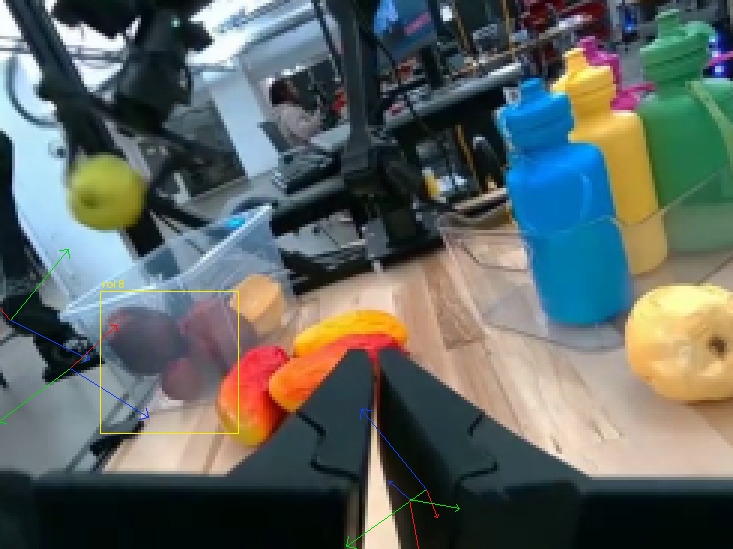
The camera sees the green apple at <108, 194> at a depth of 54.6 cm.
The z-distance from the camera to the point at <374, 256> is 74.9 cm.
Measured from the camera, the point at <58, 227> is 387.2 cm away.
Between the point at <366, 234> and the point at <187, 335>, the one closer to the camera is the point at <187, 335>.
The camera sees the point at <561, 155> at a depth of 38.8 cm.
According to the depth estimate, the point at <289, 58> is 493.2 cm from the camera.
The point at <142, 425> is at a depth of 56.5 cm.
